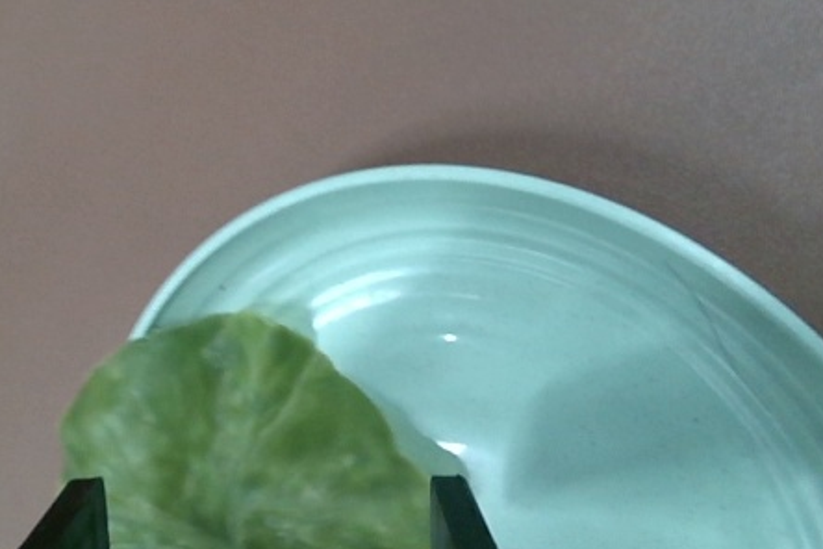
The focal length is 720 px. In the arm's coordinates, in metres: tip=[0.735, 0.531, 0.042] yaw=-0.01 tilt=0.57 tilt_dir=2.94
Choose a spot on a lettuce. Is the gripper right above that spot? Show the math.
Lettuce: pixel (247, 516)
Where the gripper would land: (296, 483)
Offset right in the picture ≈ -0.012 m
Offset up in the picture ≈ -0.009 m
Picture right, in the arm's axes = (cos(yaw), sin(yaw)) = (cos(-0.01), sin(-0.01)) = (1.000, -0.010)
Picture up, in the arm's axes = (-sin(yaw), cos(yaw)) = (0.010, 1.000)
Move = offset right × picture right + offset up × picture up = -0.012 × (1.000, -0.010) + (-0.009) × (0.010, 1.000) = (-0.012, -0.009) m
Goal = tip + move = (0.735, 0.531) + (-0.012, -0.009) = (0.723, 0.522) m
Length of the move = √((-0.012)² + (-0.009)²) = 0.015 m
Lined up (within 0.02 m)? 0.015 < 0.02, so yes
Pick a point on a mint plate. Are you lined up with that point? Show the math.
Mint plate: pixel (683, 349)
Where the gripper would land: (296, 483)
Offset right in the picture ≈ 0.084 m
Offset up in the picture ≈ 0.037 m
Picture right, in the arm's axes = (cos(yaw), sin(yaw)) = (cos(-0.01), sin(-0.01)) = (1.000, -0.010)
Picture up, in the arm's axes = (-sin(yaw), cos(yaw)) = (0.010, 1.000)
Move = offset right × picture right + offset up × picture up = 0.084 × (1.000, -0.010) + 0.037 × (0.010, 1.000) = (0.084, 0.036) m
Goal = tip + move = (0.735, 0.531) + (0.084, 0.036) = (0.819, 0.567) m
Length of the move = √(0.084² + 0.036²) = 0.091 m
Lined up (within 0.02 m)? 0.091 ≥ 0.02, so no
